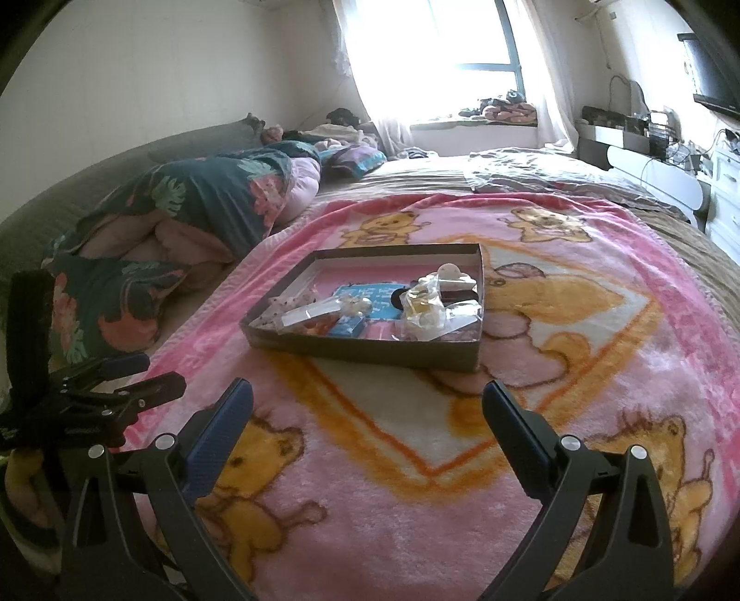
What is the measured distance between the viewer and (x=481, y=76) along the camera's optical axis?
213.3cm

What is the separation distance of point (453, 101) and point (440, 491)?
3223 mm

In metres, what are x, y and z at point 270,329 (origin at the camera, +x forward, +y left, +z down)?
(0.331, 0.117, 0.031)

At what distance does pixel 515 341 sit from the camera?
0.284 m

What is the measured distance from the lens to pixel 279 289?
43.8cm

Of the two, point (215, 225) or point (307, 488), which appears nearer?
point (307, 488)

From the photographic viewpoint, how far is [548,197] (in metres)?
0.602

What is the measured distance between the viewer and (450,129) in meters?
2.330

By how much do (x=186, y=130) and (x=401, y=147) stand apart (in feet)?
6.332

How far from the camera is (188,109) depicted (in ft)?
4.408

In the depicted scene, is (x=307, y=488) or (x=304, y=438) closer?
(x=307, y=488)

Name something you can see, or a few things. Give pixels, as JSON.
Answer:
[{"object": "window", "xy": [440, 51]}]

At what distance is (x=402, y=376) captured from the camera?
0.281m

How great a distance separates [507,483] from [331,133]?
2574 mm

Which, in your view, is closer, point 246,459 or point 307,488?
point 307,488

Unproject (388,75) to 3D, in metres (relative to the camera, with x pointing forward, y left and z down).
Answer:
(2.160, -0.211, -2.292)

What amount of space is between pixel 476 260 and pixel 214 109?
88.63 inches

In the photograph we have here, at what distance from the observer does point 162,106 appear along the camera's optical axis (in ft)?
3.739
